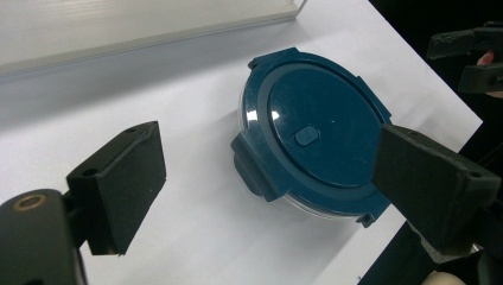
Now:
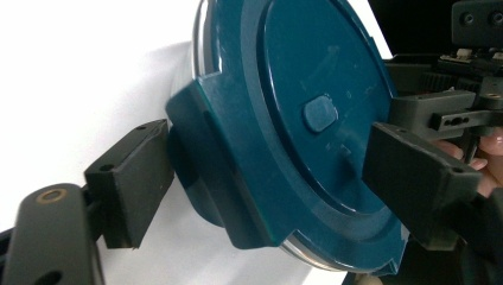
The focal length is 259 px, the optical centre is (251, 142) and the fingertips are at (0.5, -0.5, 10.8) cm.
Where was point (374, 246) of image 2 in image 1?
[354, 204]
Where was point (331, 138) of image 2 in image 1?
[314, 147]
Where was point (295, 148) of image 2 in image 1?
[293, 154]
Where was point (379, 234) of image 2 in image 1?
[360, 199]
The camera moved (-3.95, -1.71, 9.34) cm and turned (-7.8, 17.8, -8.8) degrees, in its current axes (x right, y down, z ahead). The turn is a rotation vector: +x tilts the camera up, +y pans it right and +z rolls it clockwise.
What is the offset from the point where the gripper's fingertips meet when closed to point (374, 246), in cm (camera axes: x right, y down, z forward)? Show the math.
In image 1: (354, 204)
Lens distortion: small
Corrected for the turn = (354, 204) rotated by (7.8, -17.8, 8.8) degrees = (260, 173)
Parallax in x = 260 - 374 = -114 px
Pixels from centre = 260 - 251 = 9 px
Depth = (focal length · move right - pixels from centre · move ahead) / parallax = (259 · (-3.95) - 9 · 9.34) / (-114) = (-1023.05 - 84.06) / (-114) = -1107.11 / (-114) = 9.7 cm
Right of the camera = (x - centre x) · depth / focal length = (374 - 251) · 9.7 / 259 = 4.6 cm
Down from the camera = (y - centre y) · depth / focal length = (246 - 142) · 9.7 / 259 = 3.9 cm
Offset = (right, down, depth) - fingertips = (4.6, 3.9, 9.7) - (0.5, -0.5, 10.8) = (4.1, 4.4, -1.1) cm
Between the fingers? no
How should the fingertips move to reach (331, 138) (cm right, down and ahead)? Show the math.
In image 1: (314, 147)
Lens distortion: small
Corrected for the turn = (314, 147) rotated by (7.8, -17.8, 8.8) degrees = (234, 115)
Parallax in x = 234 - 331 = -97 px
Pixels from centre = 234 - 251 = -17 px
Depth = (focal length · move right - pixels from centre · move ahead) / parallax = (259 · (-3.95) - (-17) · 9.34) / (-97) = (-1023.05 - (-158.78)) / (-97) = -864.27 / (-97) = 8.9 cm
Right of the camera = (x - centre x) · depth / focal length = (331 - 251) · 8.9 / 259 = 2.7 cm
Down from the camera = (y - centre y) · depth / focal length = (138 - 142) · 8.9 / 259 = -0.1 cm
Offset = (right, down, depth) - fingertips = (2.7, -0.1, 8.9) - (0.5, -0.5, 10.8) = (2.2, 0.4, -1.9) cm
Between the fingers? maybe
